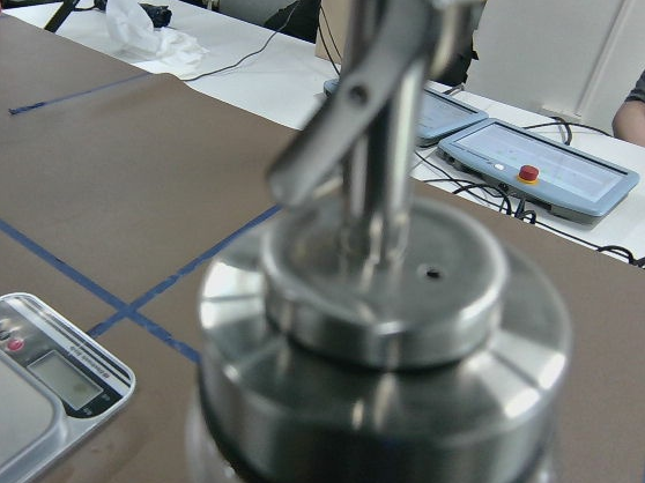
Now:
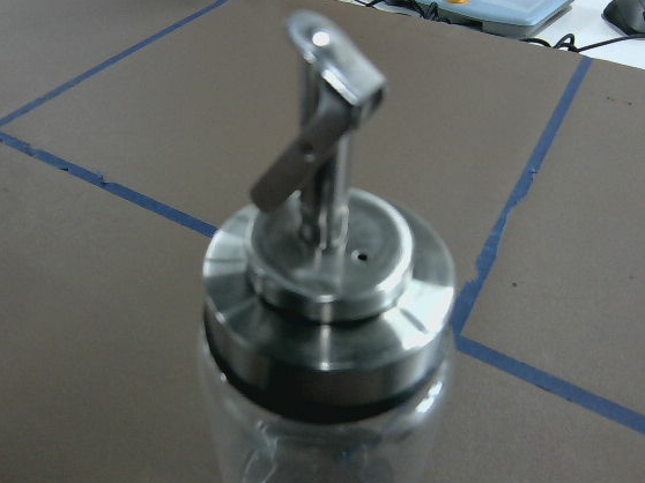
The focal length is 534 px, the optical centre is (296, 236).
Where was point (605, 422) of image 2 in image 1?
out of view
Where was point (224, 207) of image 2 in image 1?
hidden
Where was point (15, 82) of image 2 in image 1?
[147, 252]
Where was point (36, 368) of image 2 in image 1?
out of view
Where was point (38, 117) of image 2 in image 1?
[175, 299]
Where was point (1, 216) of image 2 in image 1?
[157, 427]
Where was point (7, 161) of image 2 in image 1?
[153, 353]
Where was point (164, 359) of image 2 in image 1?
out of view
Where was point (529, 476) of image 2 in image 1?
out of view
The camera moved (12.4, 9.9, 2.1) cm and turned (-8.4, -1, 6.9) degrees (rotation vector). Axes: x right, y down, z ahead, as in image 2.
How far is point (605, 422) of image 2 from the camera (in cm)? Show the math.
Same point in image 1: out of view, so can't triangulate
Estimated depth ≈ 25.9 cm
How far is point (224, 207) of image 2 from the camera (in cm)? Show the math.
Same point in image 1: hidden, so can't triangulate
Estimated depth ≈ 37.1 cm
